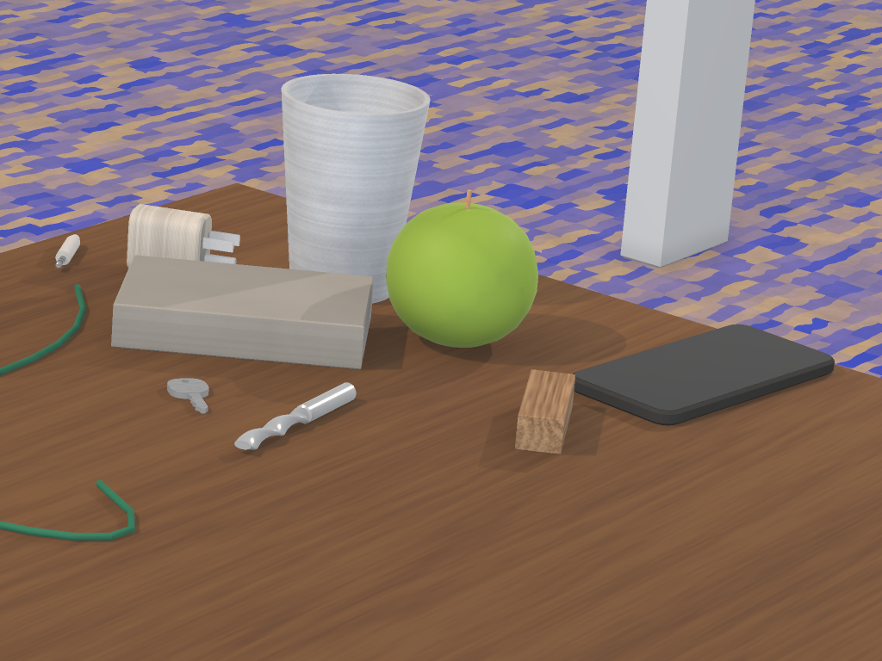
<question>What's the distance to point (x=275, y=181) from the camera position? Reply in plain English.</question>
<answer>Roughly 4.84 m from the viewpoint.</answer>
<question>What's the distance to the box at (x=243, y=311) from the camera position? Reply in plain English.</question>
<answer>Roughly 1.77 m from the viewpoint.</answer>
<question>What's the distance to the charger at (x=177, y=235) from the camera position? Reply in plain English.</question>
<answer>Roughly 1.88 m from the viewpoint.</answer>
